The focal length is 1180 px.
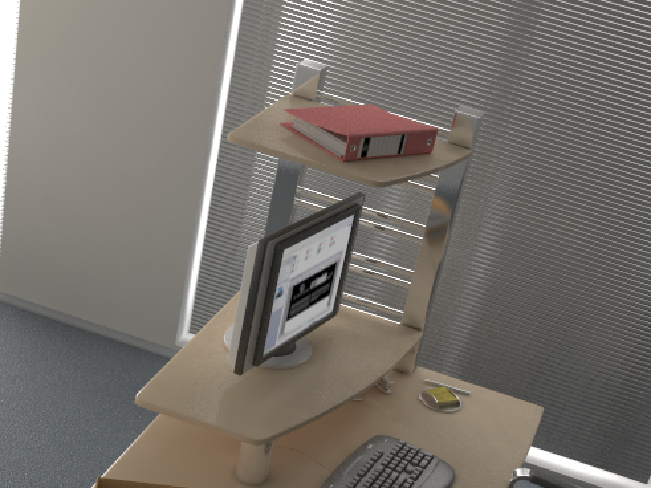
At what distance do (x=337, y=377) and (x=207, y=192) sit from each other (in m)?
1.67

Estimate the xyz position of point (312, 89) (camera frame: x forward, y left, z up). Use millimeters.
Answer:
(3376, 35, 434)

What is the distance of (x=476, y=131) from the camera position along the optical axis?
3279 mm

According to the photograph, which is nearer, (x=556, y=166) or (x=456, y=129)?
(x=456, y=129)

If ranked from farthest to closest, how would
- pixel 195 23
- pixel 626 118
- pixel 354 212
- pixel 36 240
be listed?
pixel 36 240, pixel 195 23, pixel 626 118, pixel 354 212

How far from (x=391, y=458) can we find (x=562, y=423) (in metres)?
1.60

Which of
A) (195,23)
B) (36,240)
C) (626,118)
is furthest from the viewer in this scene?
(36,240)

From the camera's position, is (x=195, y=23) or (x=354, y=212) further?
(x=195, y=23)

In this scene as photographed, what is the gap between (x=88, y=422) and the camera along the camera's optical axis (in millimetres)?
4312

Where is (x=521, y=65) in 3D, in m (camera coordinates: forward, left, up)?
(4.11, -0.68, 0.62)

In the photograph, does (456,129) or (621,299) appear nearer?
(456,129)

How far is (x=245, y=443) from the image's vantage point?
2.88m

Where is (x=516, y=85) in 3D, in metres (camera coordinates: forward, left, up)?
(4.13, -0.67, 0.55)

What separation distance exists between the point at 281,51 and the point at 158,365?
1.36 m

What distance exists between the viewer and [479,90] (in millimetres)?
4180

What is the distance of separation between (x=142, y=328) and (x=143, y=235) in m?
0.41

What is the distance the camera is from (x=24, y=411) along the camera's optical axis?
430 centimetres

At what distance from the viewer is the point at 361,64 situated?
4.28 m

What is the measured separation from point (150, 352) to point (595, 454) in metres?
1.85

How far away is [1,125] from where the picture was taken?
4.80 m

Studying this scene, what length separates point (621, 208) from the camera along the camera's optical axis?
4.16 m

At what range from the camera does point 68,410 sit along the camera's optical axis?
14.3ft

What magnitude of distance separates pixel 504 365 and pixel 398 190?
31.3 inches
